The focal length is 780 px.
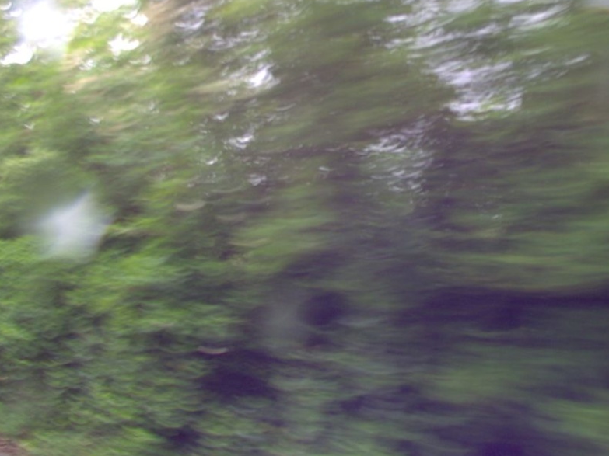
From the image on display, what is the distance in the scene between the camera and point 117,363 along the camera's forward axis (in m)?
6.03

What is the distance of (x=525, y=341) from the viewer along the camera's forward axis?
11.5 feet

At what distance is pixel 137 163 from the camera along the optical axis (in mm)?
6784

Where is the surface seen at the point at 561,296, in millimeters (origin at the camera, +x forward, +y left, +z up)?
(3338, -1138, -294)

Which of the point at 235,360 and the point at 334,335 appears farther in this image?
the point at 235,360

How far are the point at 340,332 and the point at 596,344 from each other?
223 cm

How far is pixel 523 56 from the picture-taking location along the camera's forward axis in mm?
2694

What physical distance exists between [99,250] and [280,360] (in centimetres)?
258

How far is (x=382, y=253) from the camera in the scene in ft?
11.7

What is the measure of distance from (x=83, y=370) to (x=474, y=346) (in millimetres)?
3997

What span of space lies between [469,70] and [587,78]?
0.43 meters

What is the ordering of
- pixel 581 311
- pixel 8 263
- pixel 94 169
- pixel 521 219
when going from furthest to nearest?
1. pixel 8 263
2. pixel 94 169
3. pixel 521 219
4. pixel 581 311

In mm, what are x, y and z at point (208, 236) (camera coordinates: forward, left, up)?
(5462, 659, -62)

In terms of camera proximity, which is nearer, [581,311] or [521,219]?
[581,311]

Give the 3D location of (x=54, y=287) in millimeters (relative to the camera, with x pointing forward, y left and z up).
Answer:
(7032, 2197, -515)

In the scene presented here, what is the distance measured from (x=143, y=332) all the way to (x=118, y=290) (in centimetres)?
60

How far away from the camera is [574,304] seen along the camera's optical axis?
3190 mm

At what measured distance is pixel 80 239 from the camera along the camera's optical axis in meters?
7.57

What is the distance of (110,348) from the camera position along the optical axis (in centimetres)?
635

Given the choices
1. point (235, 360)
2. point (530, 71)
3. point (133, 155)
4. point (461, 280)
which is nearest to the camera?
point (530, 71)

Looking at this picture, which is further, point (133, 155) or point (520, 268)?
point (133, 155)

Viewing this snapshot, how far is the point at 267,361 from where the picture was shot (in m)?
5.16

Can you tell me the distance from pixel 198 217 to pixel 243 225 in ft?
1.06
